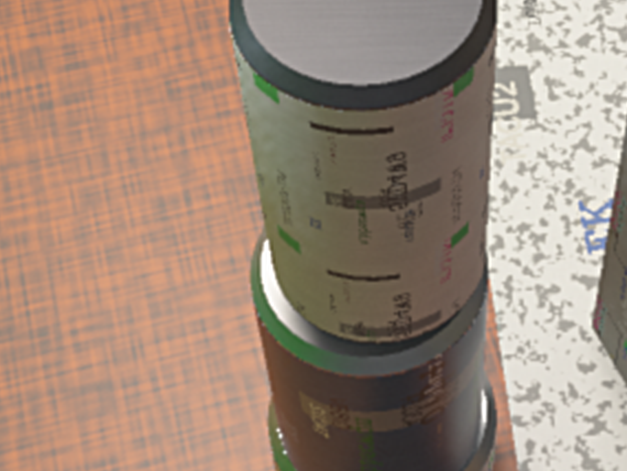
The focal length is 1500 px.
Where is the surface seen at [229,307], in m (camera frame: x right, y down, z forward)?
(-0.034, 0.029, 0.626)

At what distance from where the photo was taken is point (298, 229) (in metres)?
0.404

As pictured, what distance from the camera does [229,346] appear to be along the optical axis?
61.6cm

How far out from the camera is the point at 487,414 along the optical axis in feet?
1.816

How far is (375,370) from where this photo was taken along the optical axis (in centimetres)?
44.6

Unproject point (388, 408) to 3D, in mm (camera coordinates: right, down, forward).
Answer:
(23, 53, 465)

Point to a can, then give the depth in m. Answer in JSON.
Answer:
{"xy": [370, 115], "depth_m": 0.349}

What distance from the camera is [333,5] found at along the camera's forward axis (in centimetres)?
35.9

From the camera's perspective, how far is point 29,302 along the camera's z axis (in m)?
0.634

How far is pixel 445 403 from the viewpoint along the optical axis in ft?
1.574

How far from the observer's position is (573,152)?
2.147 feet
